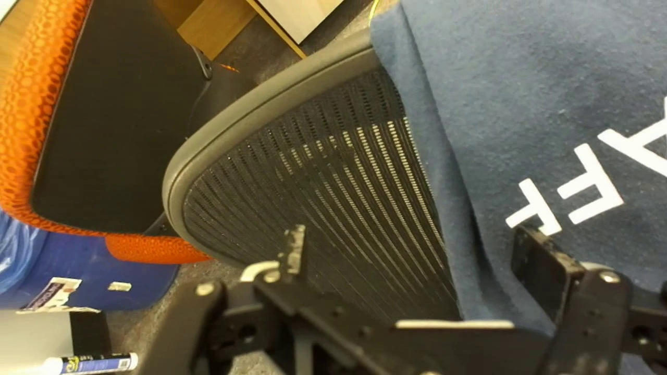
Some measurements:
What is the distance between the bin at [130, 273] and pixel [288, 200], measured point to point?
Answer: The distance is about 1.348 m.
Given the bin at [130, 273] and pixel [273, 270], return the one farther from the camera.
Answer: The bin at [130, 273].
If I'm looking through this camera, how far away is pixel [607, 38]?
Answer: I'd say 0.129 m.
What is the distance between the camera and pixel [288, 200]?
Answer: Maybe 0.304 m.
